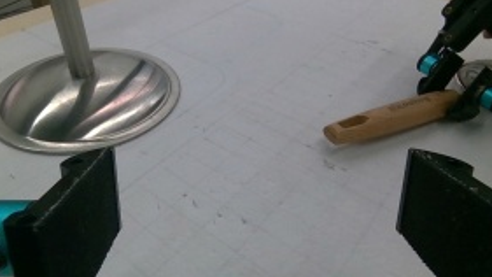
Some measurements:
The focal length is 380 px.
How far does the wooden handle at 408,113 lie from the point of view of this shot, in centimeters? 27.0 centimeters
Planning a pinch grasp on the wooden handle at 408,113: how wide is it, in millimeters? 20 millimeters
